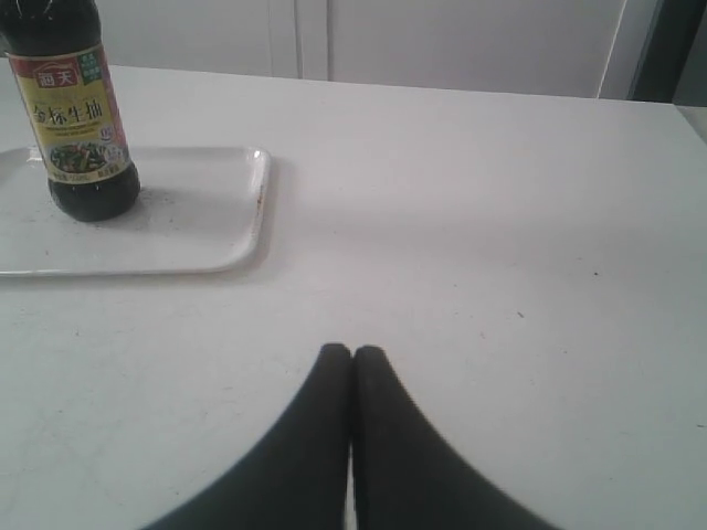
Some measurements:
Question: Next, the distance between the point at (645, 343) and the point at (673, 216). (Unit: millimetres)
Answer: In the real scene, the point at (645, 343) and the point at (673, 216) are separated by 168 mm, point to point.

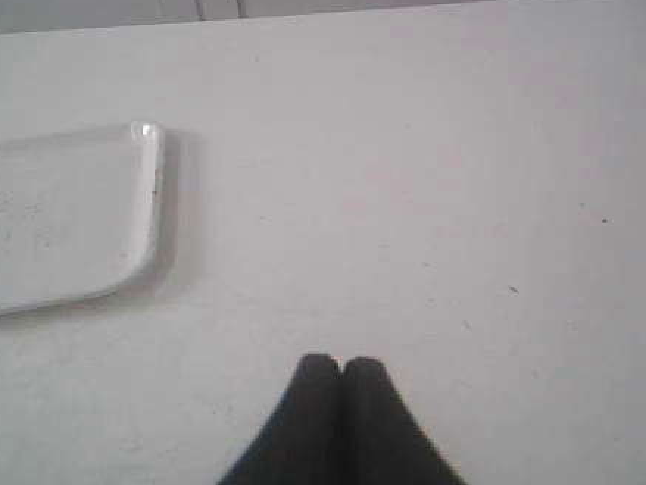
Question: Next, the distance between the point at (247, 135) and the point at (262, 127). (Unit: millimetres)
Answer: In the real scene, the point at (247, 135) and the point at (262, 127) are separated by 15 mm, point to point.

